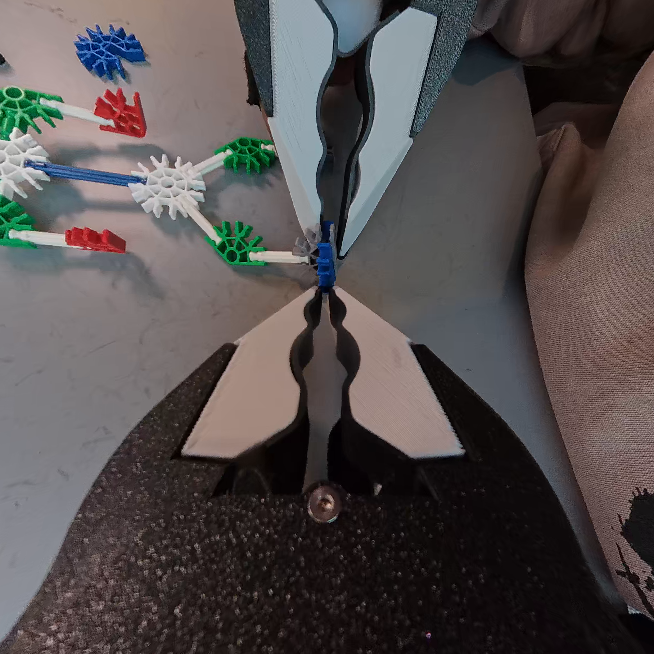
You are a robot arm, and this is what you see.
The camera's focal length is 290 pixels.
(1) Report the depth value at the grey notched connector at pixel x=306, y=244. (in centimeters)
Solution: roughly 15.3 cm
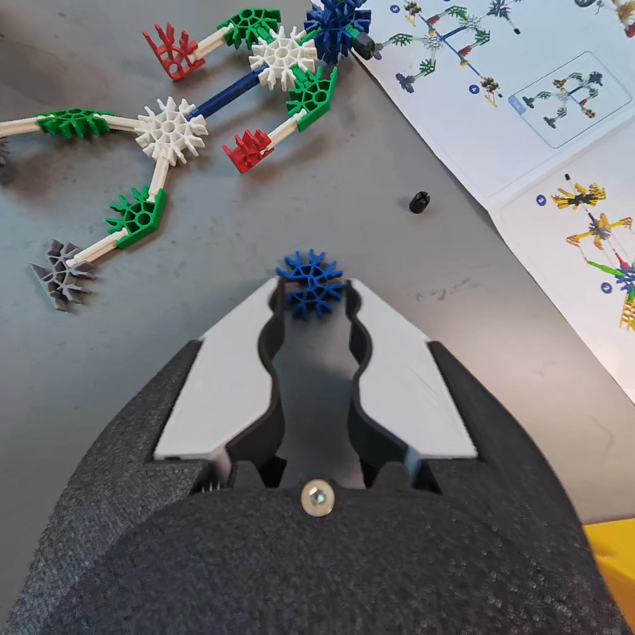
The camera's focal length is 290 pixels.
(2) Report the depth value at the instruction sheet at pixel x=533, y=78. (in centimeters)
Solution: roughly 18.7 cm
